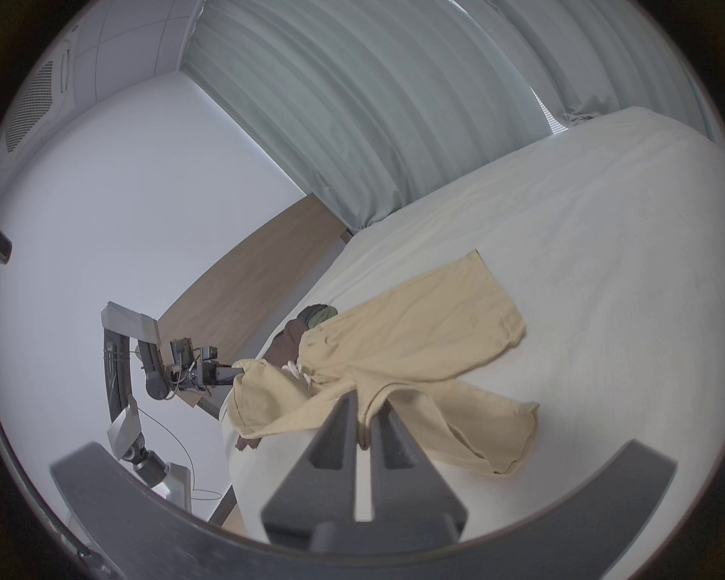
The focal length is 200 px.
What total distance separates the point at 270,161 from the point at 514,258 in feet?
5.508

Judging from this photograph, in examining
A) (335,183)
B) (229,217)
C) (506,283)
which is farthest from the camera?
(335,183)

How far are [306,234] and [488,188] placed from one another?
1078 millimetres

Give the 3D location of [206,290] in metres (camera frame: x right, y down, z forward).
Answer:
(-0.783, -0.002, 0.831)

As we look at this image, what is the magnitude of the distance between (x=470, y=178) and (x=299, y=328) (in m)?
0.977

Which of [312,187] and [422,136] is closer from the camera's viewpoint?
[422,136]

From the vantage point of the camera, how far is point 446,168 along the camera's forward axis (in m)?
0.914

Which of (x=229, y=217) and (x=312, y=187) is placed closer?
(x=229, y=217)

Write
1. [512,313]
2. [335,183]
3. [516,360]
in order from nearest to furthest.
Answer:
1. [516,360]
2. [512,313]
3. [335,183]

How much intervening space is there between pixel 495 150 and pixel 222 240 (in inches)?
60.84

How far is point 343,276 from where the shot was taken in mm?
864

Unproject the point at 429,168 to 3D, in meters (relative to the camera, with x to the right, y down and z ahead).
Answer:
(0.383, -0.683, 0.956)

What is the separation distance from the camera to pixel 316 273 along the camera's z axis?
125.3cm

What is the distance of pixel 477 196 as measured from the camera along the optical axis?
562 millimetres

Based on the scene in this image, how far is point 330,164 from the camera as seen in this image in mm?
1179

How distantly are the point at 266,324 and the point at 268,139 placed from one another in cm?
129.5

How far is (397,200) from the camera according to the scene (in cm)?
115.7

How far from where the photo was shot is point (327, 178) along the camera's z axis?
1264mm

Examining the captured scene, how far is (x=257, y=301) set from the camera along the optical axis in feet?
3.211

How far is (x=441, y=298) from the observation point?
33.1 cm

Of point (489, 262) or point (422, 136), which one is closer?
point (489, 262)

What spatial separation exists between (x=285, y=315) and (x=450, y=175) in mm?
1212

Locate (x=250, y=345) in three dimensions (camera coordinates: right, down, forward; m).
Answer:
(-0.571, 0.281, 0.904)
